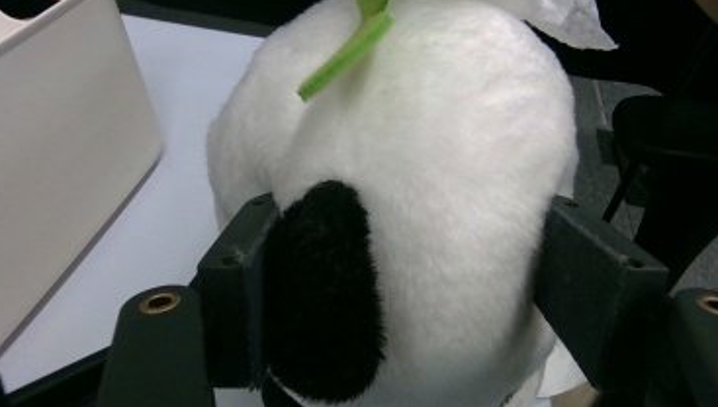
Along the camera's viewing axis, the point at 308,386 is 8.4 cm out.
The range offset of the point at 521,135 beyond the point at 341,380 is 2.1 cm.
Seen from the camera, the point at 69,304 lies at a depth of 27.4 cm.
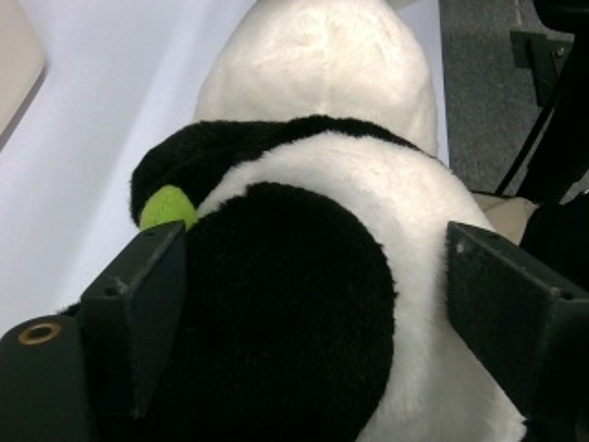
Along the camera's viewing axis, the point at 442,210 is 11.0 cm out.
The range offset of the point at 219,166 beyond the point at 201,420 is 3.2 cm.
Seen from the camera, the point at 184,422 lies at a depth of 8.0 cm.
